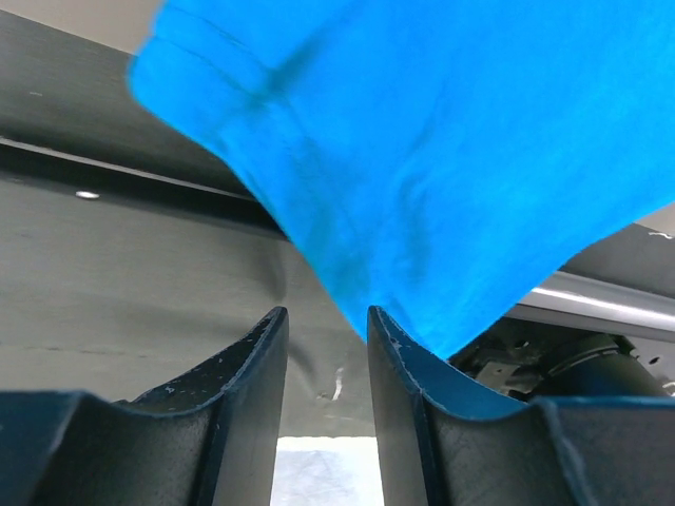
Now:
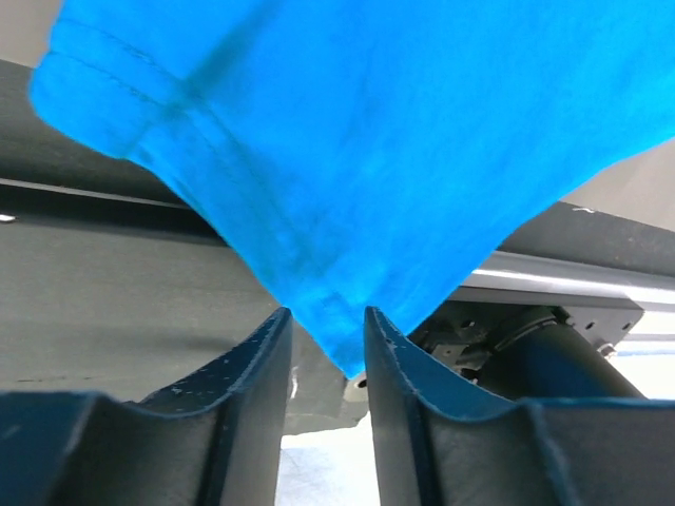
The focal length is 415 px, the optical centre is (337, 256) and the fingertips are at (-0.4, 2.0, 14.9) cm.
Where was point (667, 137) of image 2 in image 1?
out of view
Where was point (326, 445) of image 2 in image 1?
[361, 451]
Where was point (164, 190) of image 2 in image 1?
[233, 180]
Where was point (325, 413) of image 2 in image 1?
[364, 418]
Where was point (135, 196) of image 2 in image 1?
[206, 185]
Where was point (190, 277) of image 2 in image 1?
[250, 268]
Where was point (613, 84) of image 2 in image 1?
out of view
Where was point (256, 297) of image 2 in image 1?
[313, 295]
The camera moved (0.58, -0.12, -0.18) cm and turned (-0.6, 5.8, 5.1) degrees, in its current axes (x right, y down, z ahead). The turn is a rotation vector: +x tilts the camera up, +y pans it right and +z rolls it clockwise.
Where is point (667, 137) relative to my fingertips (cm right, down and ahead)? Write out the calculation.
Same point in image 1: out of view, so can't triangulate
Depth by eye ≈ 15.7 cm
Right of the camera ≈ 12.7 cm
Down from the camera ≈ -4.6 cm
From the fingertips = (right, down, depth) − fingertips = (12.7, -4.6, 15.7) − (-0.4, 2.0, 14.9) = (13.1, -6.6, 0.8) cm
Between the fingers? no
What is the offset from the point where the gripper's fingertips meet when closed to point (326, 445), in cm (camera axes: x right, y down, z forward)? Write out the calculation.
Same point in image 1: (361, 451)
Lens distortion: small
Without the rotation = (361, 451) rotated by (0.6, -5.8, -5.1) degrees = (336, 444)
Disparity in x = 336 − 326 = 10 px
Pixels from centre = 336 − 337 = -1 px
Depth = (focal length × move right − pixels from centre × move ahead) / disparity = (415 × 0.58 − (-1) × (-0.18)) / 10 = (240.7 − 0.18) / 10 = 240.52 / 10 = 24.1 cm
Right of the camera = (x − centre x) × depth / focal length = (326 − 337) × 24.1 / 415 = -0.6 cm
Down from the camera = (y − centre y) × depth / focal length = (445 − 256) × 24.1 / 415 = 11.0 cm
From the fingertips = (right, down, depth) − fingertips = (-0.6, 11.0, 24.1) − (-0.4, 2.0, 14.9) = (-0.2, 9.0, 9.2) cm
Between the fingers? no
